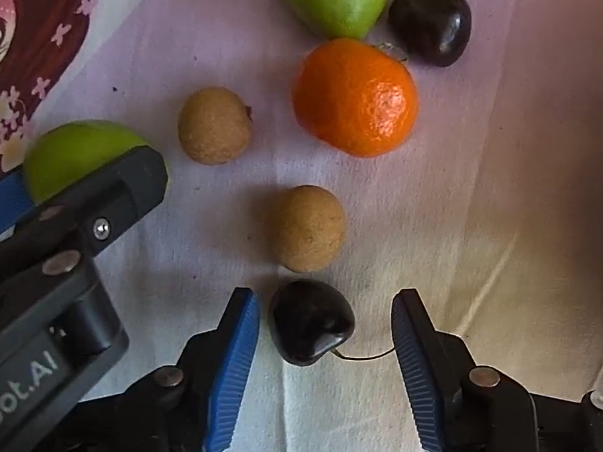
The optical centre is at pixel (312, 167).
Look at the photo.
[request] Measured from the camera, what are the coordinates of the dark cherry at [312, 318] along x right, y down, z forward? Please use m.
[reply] (-0.003, 0.039, 0.120)
